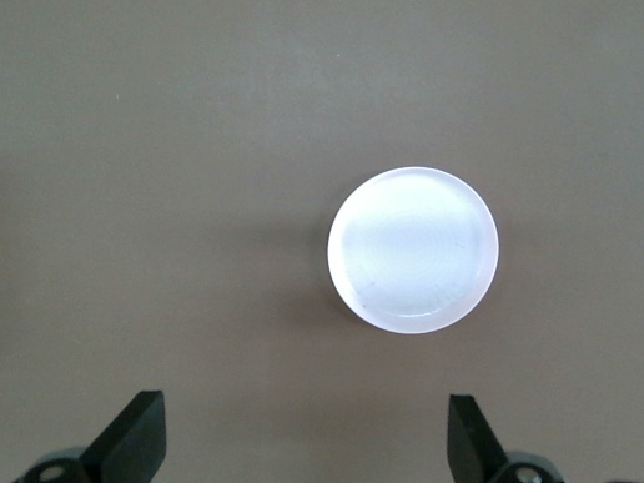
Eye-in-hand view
[INFO] end effector tip to the pale plate at 413,248 distance: 39 centimeters
